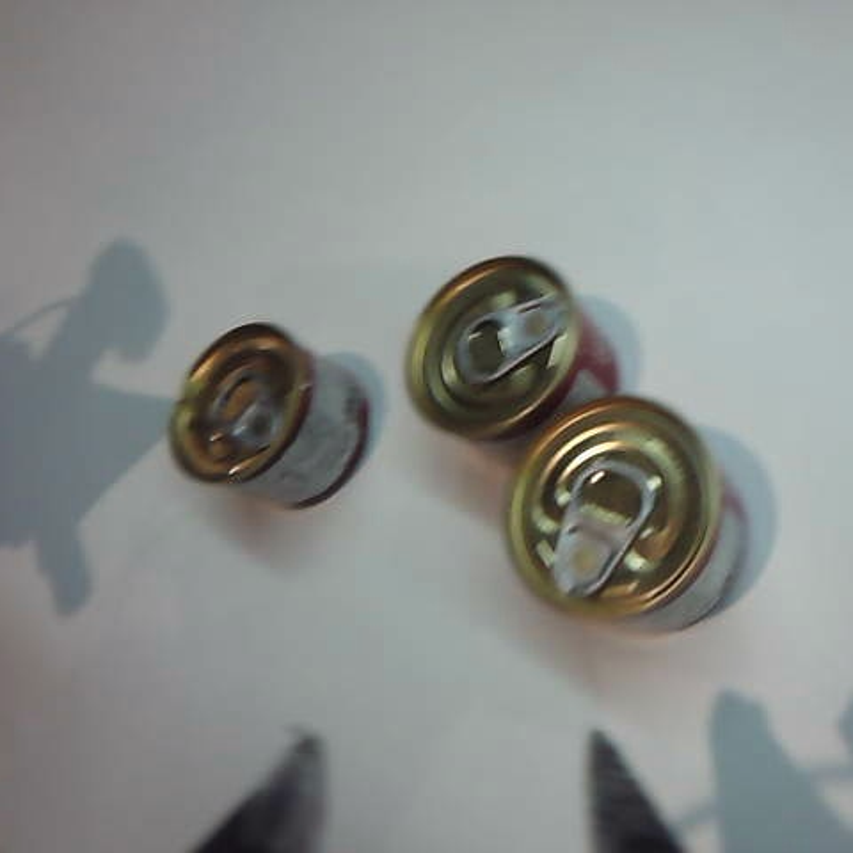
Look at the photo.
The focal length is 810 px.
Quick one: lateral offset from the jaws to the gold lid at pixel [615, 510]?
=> With respect to the gripper tips, the lateral displacement of the gold lid at pixel [615, 510] is 26 millimeters right.
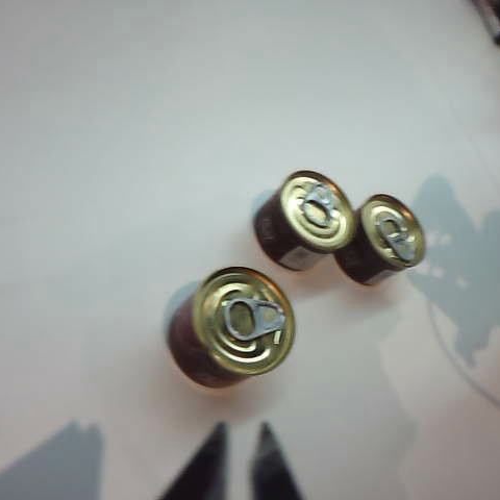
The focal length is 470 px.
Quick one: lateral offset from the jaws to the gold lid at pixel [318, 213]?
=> With respect to the gripper tips, the lateral displacement of the gold lid at pixel [318, 213] is 25 millimeters right.
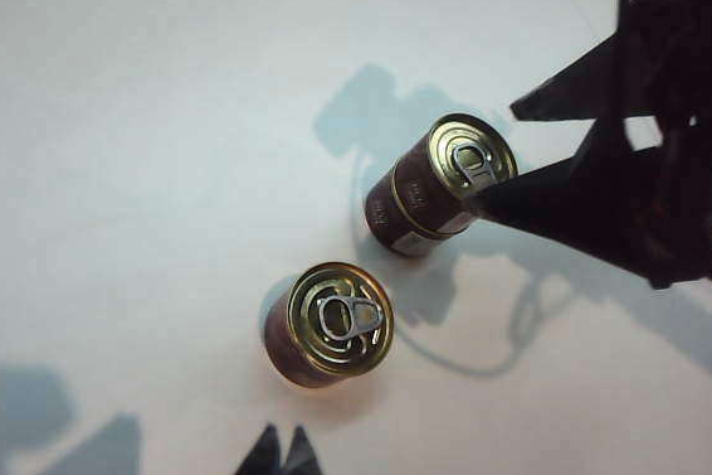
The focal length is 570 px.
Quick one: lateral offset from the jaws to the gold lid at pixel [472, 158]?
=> With respect to the gripper tips, the lateral displacement of the gold lid at pixel [472, 158] is 72 millimeters right.
